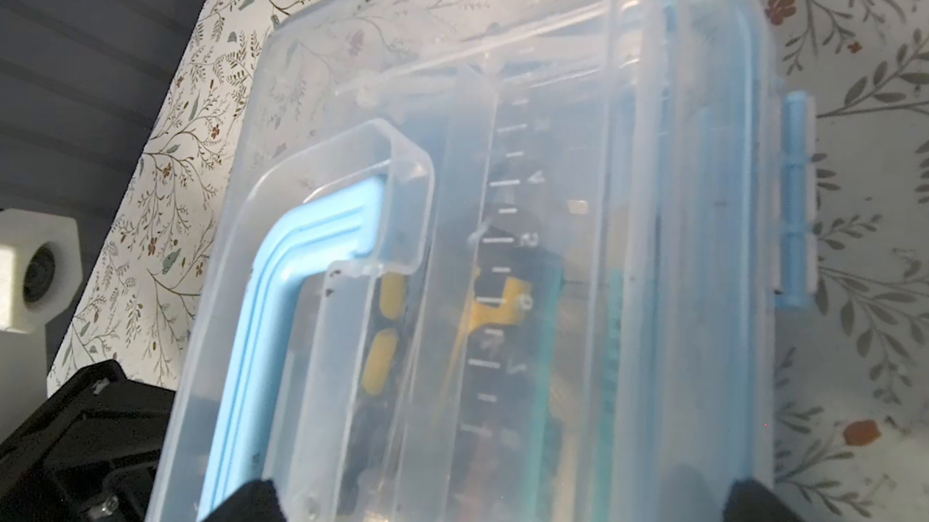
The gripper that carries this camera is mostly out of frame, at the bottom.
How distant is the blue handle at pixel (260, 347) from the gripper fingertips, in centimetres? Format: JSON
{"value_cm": 7.9}
